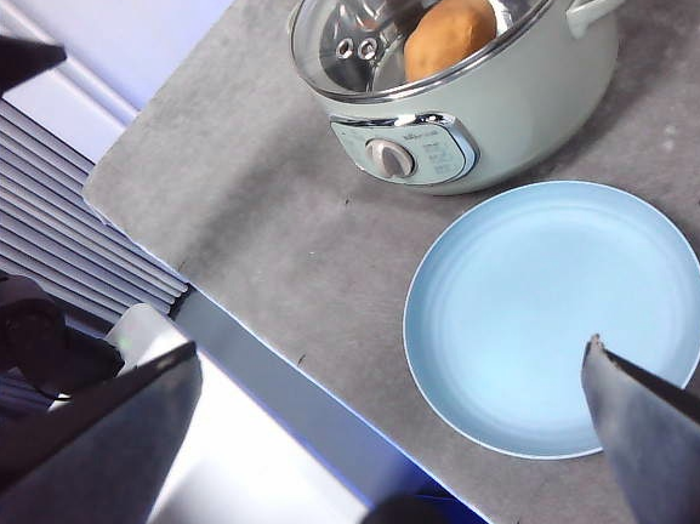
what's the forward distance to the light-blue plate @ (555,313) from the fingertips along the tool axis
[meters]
0.224 meters
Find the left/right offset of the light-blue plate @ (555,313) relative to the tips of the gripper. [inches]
right 4.4 inches
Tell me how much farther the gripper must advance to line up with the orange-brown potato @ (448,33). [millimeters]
347 millimeters
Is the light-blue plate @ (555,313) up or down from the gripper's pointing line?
down
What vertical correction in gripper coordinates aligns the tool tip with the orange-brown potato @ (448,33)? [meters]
up 0.076 meters
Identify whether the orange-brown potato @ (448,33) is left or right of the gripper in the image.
right
